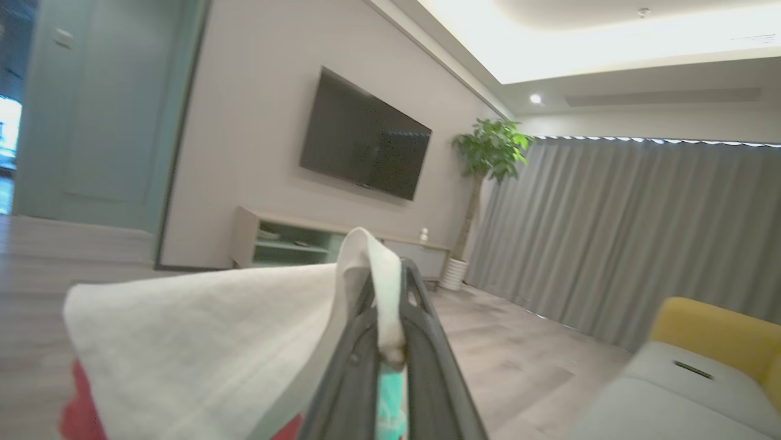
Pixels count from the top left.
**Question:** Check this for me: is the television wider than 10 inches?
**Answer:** yes

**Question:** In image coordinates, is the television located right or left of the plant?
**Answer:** left

